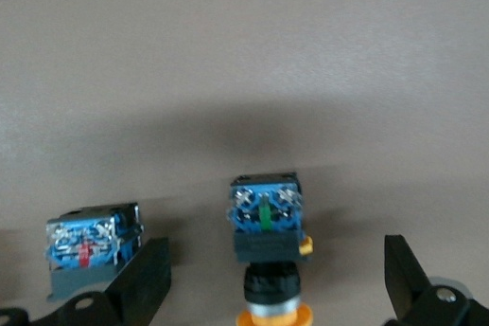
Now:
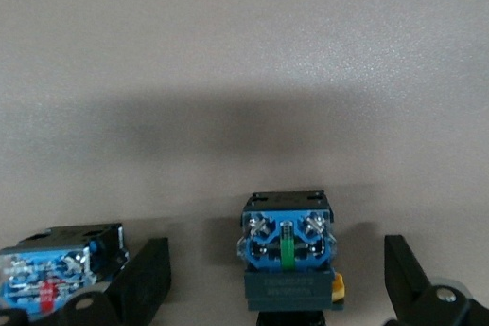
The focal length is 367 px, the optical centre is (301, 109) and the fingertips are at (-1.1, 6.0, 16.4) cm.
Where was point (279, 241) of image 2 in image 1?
[258, 208]
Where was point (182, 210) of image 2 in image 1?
[184, 189]
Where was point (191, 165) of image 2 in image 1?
[190, 155]
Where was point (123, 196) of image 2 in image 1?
[138, 180]
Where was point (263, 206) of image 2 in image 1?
[246, 182]
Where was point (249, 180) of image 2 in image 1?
[237, 164]
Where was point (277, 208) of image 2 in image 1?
[256, 183]
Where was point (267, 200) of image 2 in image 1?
[249, 179]
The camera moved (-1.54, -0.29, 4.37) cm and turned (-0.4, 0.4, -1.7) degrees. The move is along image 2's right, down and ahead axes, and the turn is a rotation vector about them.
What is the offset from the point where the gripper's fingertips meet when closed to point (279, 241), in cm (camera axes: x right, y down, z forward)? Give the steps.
Same point in image 1: (258, 208)
Lens distortion: small
Corrected for the turn = (258, 208) rotated by (0.4, -0.4, 1.7) degrees = (253, 204)
Disparity in y = 204 - 241 = -37 px
Pixels from centre = 204 - 109 = 95 px
Depth = (focal length * move down - pixels from centre * move ahead) / disparity = (367 * (-0.29) - 95 * 4.37) / (-37) = (-106.43 - 415.15) / (-37) = -521.58 / (-37) = 14.1 cm
Right of the camera = (x - centre x) * depth / focal length = (279 - 301) * 14.1 / 367 = -0.8 cm
Down from the camera = (y - centre y) * depth / focal length = (241 - 109) * 14.1 / 367 = 5.1 cm
Offset = (right, down, depth) - fingertips = (-0.8, 5.1, 14.1) - (-1.1, 6.0, 16.4) = (0.3, -0.9, -2.3) cm
Is that point where the fingertips would close? maybe
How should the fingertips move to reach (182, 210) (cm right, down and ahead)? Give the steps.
Same point in image 1: (184, 189)
Lens distortion: small
Corrected for the turn = (184, 189) rotated by (0.4, -0.4, 1.7) degrees = (179, 183)
Disparity in y = 183 - 210 = -27 px
Pixels from centre = 183 - 109 = 74 px
Depth = (focal length * move down - pixels from centre * move ahead) / disparity = (367 * (-0.29) - 74 * 4.37) / (-27) = (-106.43 - 323.38) / (-27) = -429.81 / (-27) = 15.9 cm
Right of the camera = (x - centre x) * depth / focal length = (182 - 301) * 15.9 / 367 = -5.2 cm
Down from the camera = (y - centre y) * depth / focal length = (210 - 109) * 15.9 / 367 = 4.4 cm
Offset = (right, down, depth) - fingertips = (-5.2, 4.4, 15.9) - (-1.1, 6.0, 16.4) = (-4.1, -1.6, -0.5) cm
Is that point where the fingertips would close? maybe
